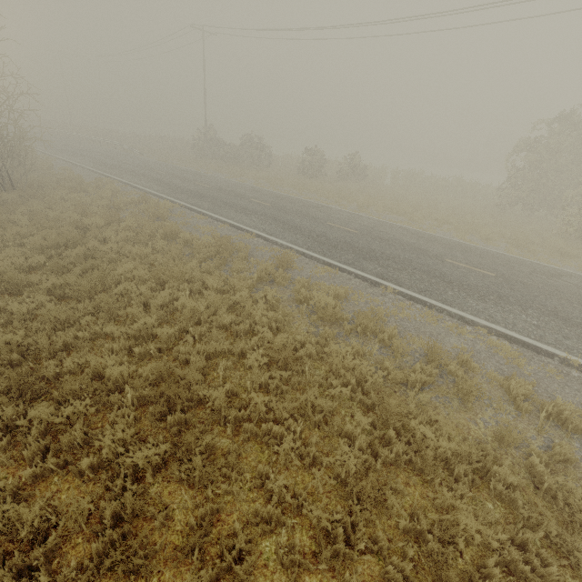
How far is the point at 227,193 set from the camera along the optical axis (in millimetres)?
19000

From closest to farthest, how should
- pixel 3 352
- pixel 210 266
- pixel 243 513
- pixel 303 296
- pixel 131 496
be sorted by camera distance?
pixel 131 496
pixel 243 513
pixel 3 352
pixel 303 296
pixel 210 266

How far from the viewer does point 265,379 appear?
19.4ft

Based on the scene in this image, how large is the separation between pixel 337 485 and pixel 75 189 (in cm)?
1930

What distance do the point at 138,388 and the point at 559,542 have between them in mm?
6777

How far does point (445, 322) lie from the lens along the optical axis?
8.20 m

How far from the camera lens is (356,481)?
4250 millimetres

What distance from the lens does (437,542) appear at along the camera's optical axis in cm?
396

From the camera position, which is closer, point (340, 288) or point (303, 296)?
point (303, 296)

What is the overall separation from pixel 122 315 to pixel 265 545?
20.9ft

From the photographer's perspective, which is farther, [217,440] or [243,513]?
[217,440]

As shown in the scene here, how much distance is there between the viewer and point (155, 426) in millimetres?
5031

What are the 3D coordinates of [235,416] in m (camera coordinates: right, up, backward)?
(-0.97, -2.22, -5.13)

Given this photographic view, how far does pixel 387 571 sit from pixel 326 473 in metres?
1.35

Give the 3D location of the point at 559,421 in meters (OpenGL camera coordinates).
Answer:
(5.10, -2.48, -5.53)

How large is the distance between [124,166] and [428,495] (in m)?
29.3

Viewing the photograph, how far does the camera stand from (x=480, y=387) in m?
5.65

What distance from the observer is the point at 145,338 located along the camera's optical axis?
6.78 m

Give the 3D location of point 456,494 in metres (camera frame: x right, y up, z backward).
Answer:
(2.38, -2.92, -4.18)

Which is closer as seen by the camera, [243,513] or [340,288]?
[243,513]

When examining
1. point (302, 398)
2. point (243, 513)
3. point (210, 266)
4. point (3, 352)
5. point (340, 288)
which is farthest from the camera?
point (210, 266)

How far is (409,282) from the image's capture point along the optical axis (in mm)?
9898

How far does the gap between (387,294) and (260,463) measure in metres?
6.56
